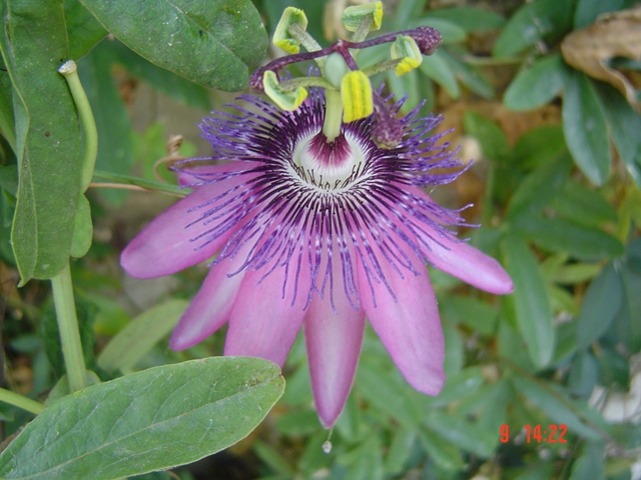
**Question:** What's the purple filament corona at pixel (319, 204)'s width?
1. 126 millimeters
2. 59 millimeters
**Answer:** 2. 59 millimeters

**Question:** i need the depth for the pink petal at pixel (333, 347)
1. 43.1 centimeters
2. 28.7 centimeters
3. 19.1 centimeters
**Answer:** 3. 19.1 centimeters

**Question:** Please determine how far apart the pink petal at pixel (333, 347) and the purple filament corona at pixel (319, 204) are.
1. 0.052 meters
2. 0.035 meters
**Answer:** 2. 0.035 meters

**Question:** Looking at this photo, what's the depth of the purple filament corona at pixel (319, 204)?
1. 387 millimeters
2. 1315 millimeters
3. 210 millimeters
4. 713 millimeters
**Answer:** 3. 210 millimeters

